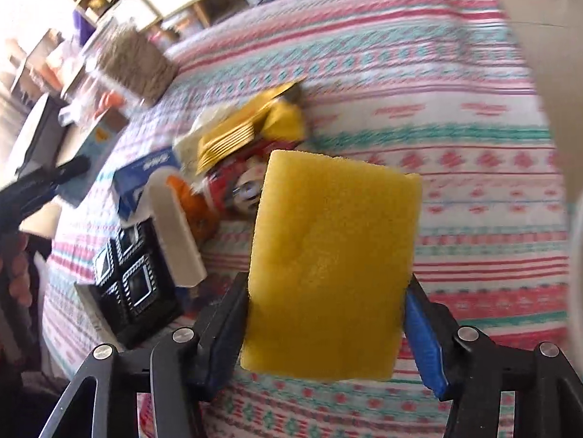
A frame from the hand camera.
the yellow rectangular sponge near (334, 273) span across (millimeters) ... 58
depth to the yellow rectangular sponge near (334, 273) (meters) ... 0.10
